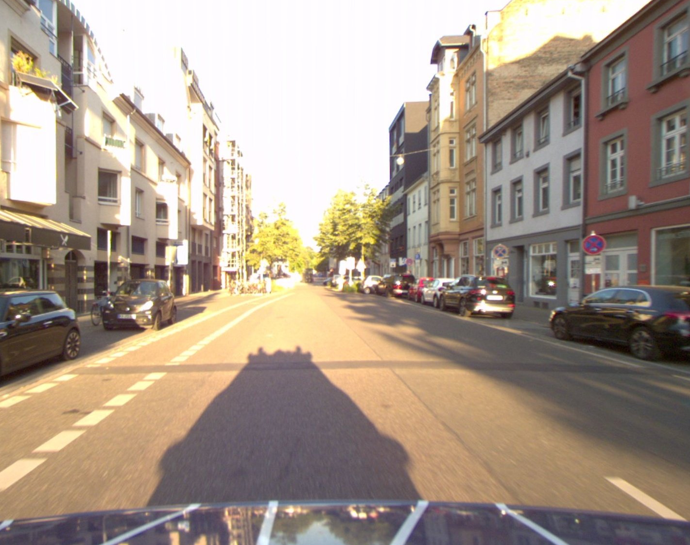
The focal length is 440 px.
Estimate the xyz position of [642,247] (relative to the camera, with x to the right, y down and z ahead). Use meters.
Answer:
(9.20, -0.78, 15.91)

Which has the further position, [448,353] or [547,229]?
[547,229]

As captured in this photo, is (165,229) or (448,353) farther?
(165,229)

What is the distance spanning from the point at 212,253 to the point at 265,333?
3238 cm

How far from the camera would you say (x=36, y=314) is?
25.2ft

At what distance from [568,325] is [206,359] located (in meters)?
8.75

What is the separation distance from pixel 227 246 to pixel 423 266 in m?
20.9

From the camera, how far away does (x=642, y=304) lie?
9.95 meters

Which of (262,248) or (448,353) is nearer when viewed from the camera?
(448,353)

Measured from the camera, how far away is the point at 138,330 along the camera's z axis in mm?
12207

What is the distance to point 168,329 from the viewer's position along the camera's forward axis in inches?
541

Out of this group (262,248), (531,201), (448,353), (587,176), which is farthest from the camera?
(262,248)

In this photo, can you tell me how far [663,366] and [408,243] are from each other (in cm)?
3869

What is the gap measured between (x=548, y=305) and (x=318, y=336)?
44.2 ft

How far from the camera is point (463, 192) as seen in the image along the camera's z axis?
31913 mm

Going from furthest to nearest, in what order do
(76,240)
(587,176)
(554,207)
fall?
(554,207) > (587,176) > (76,240)

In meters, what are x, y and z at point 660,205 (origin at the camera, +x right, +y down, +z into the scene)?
(9.18, -1.99, 15.07)

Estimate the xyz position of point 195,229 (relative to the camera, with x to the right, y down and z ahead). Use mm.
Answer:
(-13056, -3642, 36225)

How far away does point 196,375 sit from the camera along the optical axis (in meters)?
7.27

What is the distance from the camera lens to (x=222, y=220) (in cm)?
4764

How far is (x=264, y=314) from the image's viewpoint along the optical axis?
1887 cm

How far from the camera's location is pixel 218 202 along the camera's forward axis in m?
46.2

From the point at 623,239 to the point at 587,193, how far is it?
233cm
